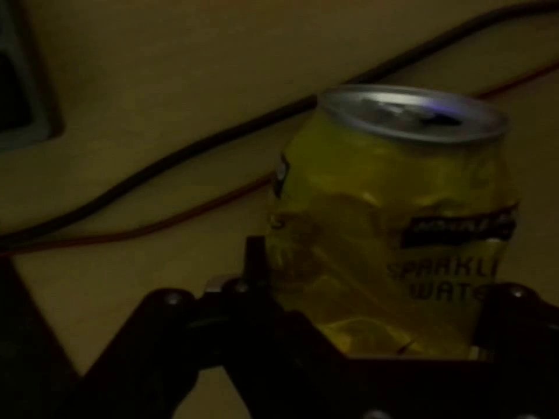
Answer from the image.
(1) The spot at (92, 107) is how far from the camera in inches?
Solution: around 5.9 inches
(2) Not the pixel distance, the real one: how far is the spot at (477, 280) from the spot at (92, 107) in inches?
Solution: around 5.5 inches
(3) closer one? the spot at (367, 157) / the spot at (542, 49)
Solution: the spot at (367, 157)
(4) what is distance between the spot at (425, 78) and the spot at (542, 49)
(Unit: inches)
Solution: around 1.8 inches
